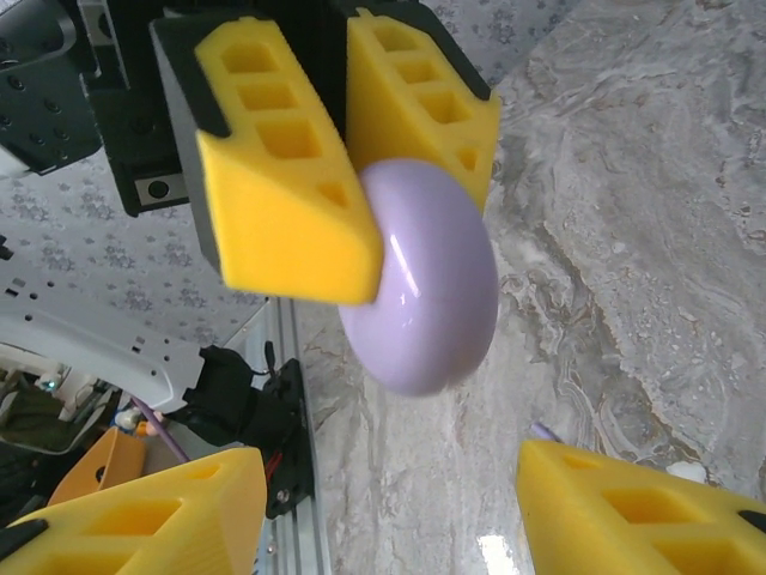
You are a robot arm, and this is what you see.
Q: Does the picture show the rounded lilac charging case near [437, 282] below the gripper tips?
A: no
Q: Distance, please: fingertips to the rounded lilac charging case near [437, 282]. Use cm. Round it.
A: 4
